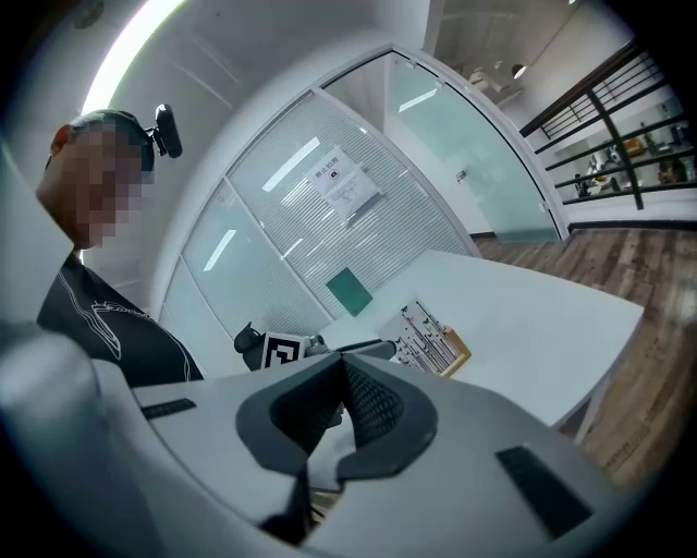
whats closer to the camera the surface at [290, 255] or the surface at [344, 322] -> surface at [344, 322]
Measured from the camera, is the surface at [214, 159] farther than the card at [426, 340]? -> Yes.
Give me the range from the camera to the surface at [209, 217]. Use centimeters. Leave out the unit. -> 132.6
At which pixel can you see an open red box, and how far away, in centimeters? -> Open red box not visible.
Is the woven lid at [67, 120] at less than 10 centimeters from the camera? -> Can't see any woven lid.
